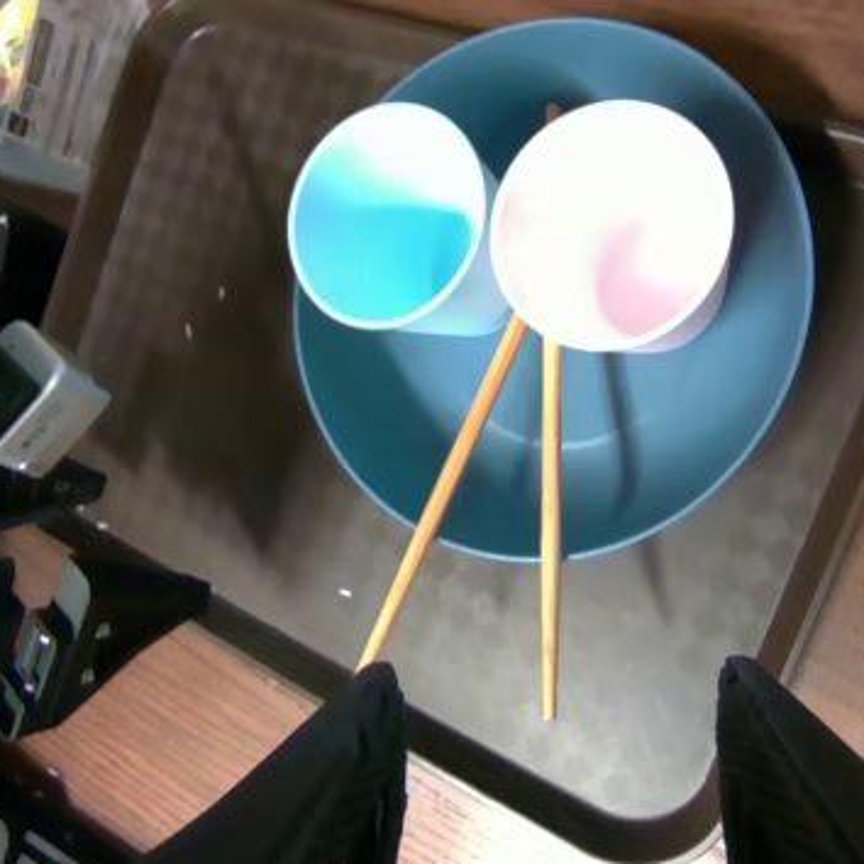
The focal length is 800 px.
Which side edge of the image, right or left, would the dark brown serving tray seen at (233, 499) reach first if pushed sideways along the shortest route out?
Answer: left
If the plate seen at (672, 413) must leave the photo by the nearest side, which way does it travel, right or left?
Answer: right
